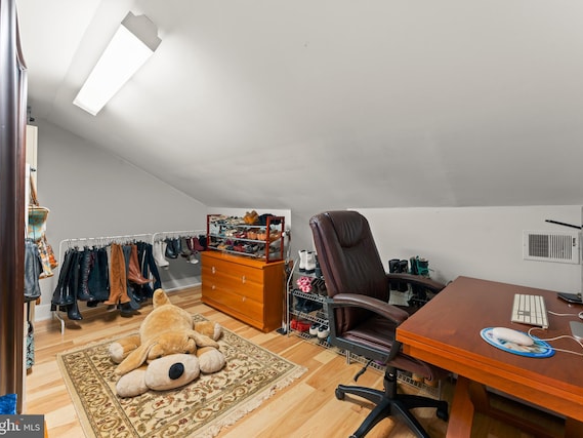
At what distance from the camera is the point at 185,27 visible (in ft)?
4.19

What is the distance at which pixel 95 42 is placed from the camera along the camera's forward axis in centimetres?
154

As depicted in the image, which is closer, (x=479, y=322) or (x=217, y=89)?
(x=479, y=322)

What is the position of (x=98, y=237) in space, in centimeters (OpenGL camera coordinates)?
(-225, -21, -331)

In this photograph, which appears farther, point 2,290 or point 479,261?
point 479,261

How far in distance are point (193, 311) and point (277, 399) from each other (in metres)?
1.77

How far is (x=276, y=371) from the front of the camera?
201cm

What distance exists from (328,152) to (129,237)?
2962 millimetres

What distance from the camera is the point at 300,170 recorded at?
2.20 m

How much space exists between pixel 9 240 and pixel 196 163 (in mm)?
2393

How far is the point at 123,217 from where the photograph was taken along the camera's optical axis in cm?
353

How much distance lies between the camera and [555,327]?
3.43 feet

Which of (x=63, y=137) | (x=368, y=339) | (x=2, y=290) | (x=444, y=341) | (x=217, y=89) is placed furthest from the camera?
(x=63, y=137)

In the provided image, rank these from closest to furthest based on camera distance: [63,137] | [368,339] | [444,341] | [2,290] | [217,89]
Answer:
[2,290]
[444,341]
[368,339]
[217,89]
[63,137]

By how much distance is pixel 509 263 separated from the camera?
176 cm

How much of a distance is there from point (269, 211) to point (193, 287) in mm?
1752

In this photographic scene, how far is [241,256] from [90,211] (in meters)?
1.85

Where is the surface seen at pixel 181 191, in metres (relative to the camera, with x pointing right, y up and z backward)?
(-1.56, 0.40, -4.01)

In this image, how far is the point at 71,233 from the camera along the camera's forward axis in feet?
10.4

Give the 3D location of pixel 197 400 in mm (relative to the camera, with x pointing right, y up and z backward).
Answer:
(-579, -1121, -1730)

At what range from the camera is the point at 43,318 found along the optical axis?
299 centimetres

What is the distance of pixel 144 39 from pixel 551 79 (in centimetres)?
174
